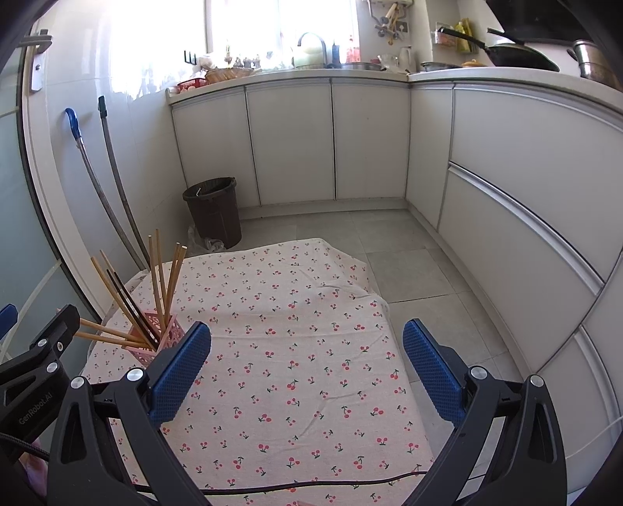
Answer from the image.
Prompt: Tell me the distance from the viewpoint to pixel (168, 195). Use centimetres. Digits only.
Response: 97.6

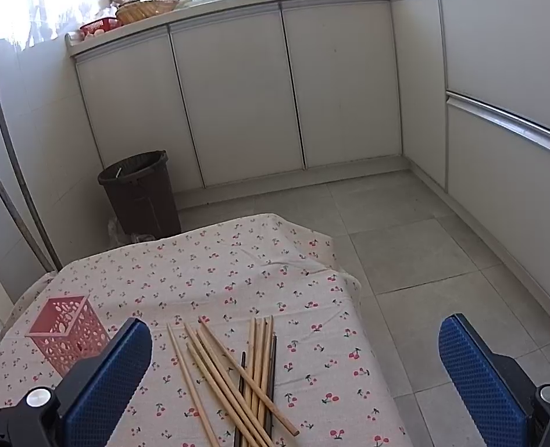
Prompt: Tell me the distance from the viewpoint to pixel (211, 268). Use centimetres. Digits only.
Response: 58.6

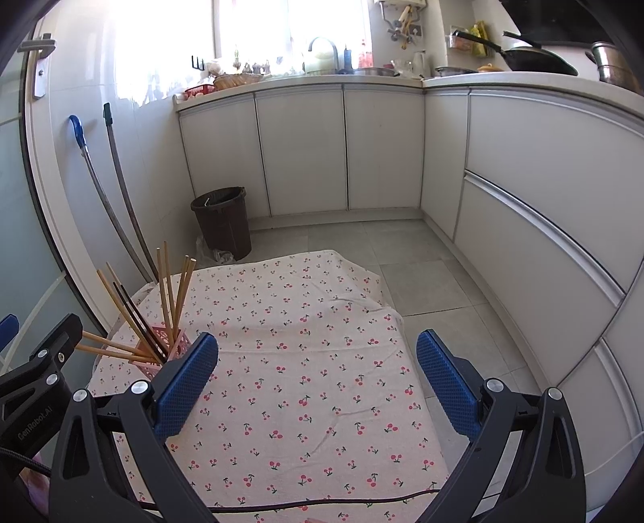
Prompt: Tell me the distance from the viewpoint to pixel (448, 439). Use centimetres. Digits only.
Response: 41.7

